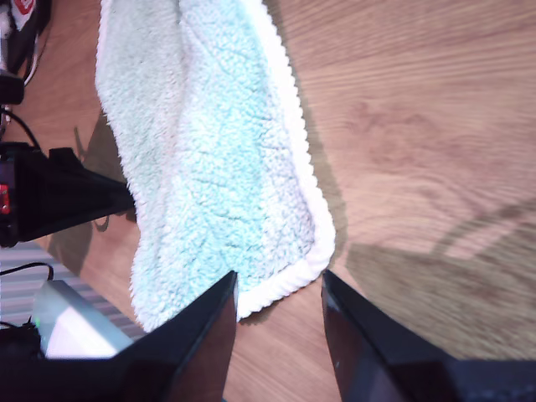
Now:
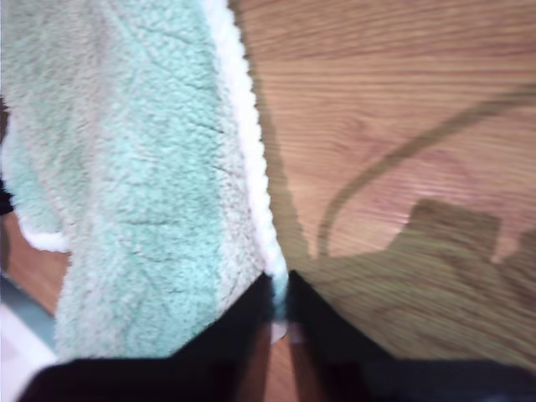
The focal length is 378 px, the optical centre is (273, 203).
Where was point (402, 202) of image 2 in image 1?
[392, 156]
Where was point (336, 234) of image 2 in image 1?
[346, 190]
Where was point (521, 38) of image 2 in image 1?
[465, 31]
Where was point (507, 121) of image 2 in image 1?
[459, 87]
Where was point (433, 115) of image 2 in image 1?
[411, 91]
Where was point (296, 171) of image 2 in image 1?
[318, 147]
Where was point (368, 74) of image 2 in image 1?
[368, 70]
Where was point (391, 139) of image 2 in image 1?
[384, 112]
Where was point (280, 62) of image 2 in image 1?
[310, 71]
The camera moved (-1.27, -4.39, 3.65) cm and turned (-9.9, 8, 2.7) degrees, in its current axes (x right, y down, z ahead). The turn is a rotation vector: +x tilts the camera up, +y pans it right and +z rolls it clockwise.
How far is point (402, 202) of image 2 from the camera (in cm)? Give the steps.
Match in image 1: (392, 156)
Lens distortion: small
Corrected for the turn = (392, 156) rotated by (9.9, -8, -2.7) degrees = (335, 86)
Disparity in y = 86 − 202 = -116 px
Pixels from centre = 86 − 203 = -117 px
Depth = (focal length × move down − pixels from centre × move ahead) / disparity = (378 × (-4.39) − (-117) × 3.65) / (-116) = (-1659.42 − (-427.05)) / (-116) = -1232.37 / (-116) = 10.6 cm
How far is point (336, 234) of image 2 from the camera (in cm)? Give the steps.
Match in image 1: (346, 190)
Lens distortion: small
Corrected for the turn = (346, 190) rotated by (9.9, -8, -2.7) degrees = (291, 122)
Disparity in y = 122 − 234 = -112 px
Pixels from centre = 122 − 203 = -81 px
Depth = (focal length × move down − pixels from centre × move ahead) / disparity = (378 × (-4.39) − (-81) × 3.65) / (-112) = (-1659.42 − (-295.65)) / (-112) = -1363.77 / (-112) = 12.2 cm
